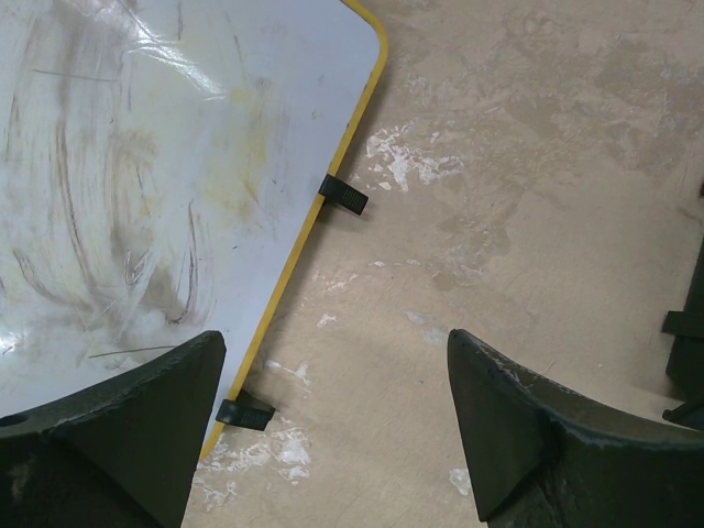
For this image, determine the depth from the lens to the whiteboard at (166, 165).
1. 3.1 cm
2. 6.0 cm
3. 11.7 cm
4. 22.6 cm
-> 4.
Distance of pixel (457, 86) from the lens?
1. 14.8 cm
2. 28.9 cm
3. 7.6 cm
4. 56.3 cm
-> 2.
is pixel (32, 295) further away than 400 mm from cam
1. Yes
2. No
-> 2.
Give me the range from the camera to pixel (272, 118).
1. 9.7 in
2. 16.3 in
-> 1.
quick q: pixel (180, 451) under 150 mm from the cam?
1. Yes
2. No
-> 1.
